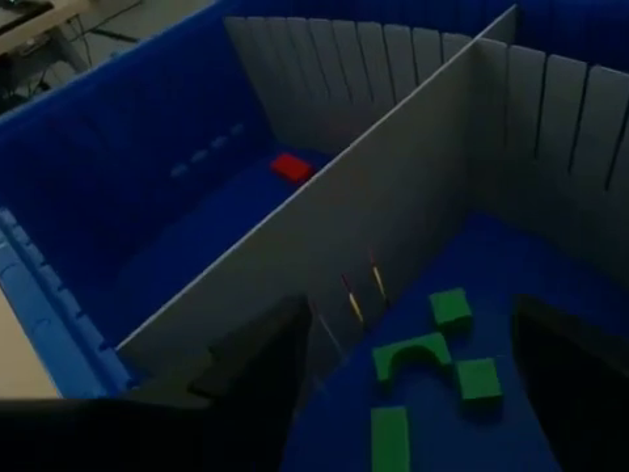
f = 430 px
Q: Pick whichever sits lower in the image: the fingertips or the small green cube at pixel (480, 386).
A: The small green cube at pixel (480, 386).
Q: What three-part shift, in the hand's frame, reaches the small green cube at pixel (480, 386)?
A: Right 7.0 centimetres, down 15.8 centimetres, forward 16.8 centimetres.
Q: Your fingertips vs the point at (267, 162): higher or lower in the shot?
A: Lower.
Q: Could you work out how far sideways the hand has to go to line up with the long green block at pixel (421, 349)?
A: Right 2.8 centimetres.
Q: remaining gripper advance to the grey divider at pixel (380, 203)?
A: 21.9 centimetres.
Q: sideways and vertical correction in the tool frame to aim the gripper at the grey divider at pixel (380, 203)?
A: Left 0.6 centimetres, down 3.0 centimetres.
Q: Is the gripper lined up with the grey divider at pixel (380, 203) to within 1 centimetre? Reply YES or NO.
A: NO.
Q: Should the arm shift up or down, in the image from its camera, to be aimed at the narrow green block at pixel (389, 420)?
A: Down.
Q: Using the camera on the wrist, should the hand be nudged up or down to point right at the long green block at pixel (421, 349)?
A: Down.
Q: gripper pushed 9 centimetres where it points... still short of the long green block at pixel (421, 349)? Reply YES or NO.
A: YES.
